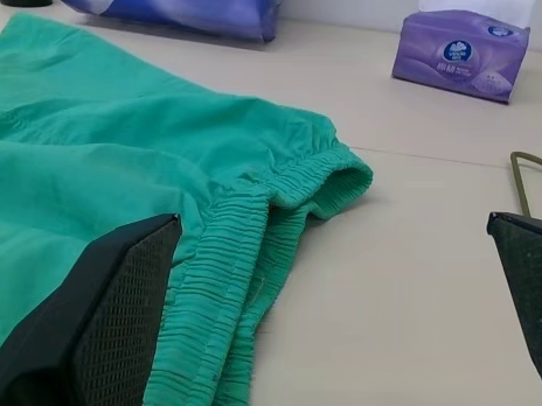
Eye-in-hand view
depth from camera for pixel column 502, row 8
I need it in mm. 465 mm
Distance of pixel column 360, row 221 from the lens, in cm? 25.6 cm
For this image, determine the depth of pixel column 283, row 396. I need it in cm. 16.4 cm
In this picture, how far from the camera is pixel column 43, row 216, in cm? 21.5 cm
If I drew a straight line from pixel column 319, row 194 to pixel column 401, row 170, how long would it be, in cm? 8.2 cm
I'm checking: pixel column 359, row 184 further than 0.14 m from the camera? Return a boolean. true
